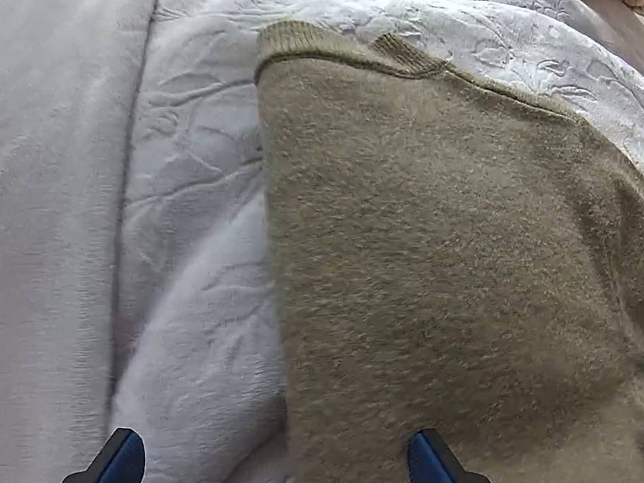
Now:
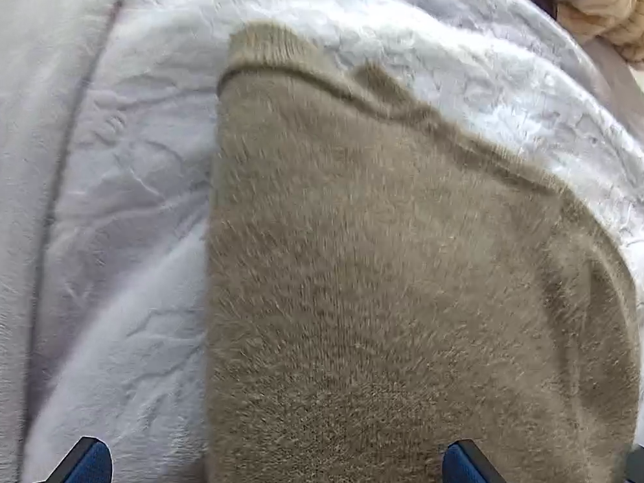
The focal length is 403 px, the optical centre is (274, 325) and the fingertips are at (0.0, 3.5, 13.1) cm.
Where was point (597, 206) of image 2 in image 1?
[621, 144]
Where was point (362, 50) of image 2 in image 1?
[375, 27]
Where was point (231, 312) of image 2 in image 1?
[293, 251]
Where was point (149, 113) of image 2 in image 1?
[198, 105]
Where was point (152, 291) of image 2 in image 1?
[222, 251]
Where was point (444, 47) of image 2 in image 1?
[449, 15]
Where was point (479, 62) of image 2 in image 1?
[483, 24]
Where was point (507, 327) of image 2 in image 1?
[544, 241]
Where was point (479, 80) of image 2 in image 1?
[488, 40]
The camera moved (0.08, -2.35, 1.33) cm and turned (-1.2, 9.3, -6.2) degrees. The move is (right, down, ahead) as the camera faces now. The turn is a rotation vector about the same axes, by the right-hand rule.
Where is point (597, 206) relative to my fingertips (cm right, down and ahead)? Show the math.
Same point in image 1: (621, 144)
Lens distortion: too large to triangulate
Depth by eye ≈ 20.5 cm
Right of the camera ≈ 22.7 cm
Down from the camera ≈ -8.3 cm
From the fingertips = (right, down, depth) − fingertips = (22.7, -8.3, 20.5) − (0.0, 3.5, 13.1) = (22.7, -11.8, 7.4) cm
Between the fingers? no
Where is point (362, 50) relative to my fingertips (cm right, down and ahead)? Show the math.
Same point in image 1: (375, 27)
Lens distortion: too large to triangulate
Depth by eye ≈ 16.6 cm
Right of the camera ≈ 4.5 cm
Down from the camera ≈ -14.0 cm
From the fingertips = (right, down, depth) − fingertips = (4.5, -14.0, 16.6) − (0.0, 3.5, 13.1) = (4.5, -17.5, 3.5) cm
Between the fingers? no
